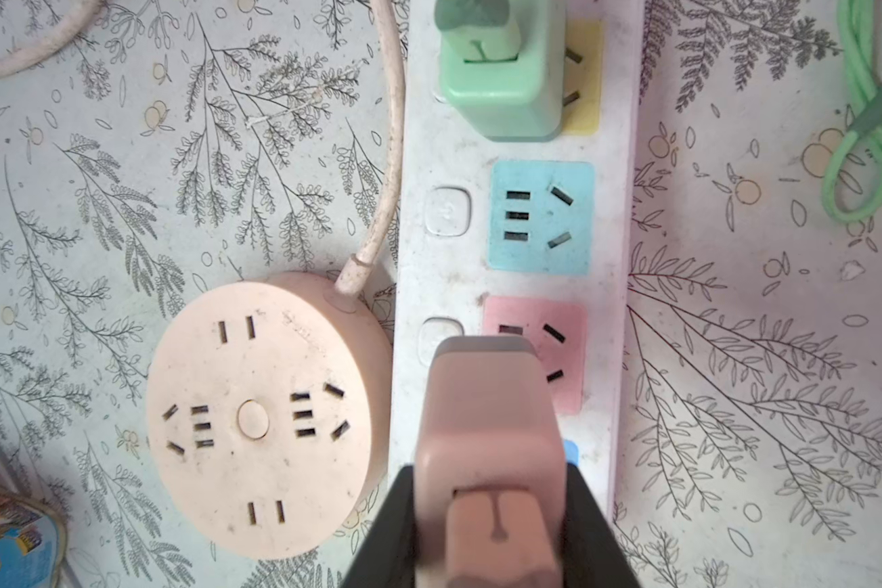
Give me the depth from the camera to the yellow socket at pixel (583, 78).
approx. 14.4 centimeters
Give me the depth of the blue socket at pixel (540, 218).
approx. 14.8 centimeters
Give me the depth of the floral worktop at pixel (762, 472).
approx. 16.3 centimeters
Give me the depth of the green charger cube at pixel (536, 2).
approx. 10.1 centimeters
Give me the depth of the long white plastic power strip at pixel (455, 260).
approx. 15.4 centimeters
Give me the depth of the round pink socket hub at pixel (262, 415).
approx. 17.4 centimeters
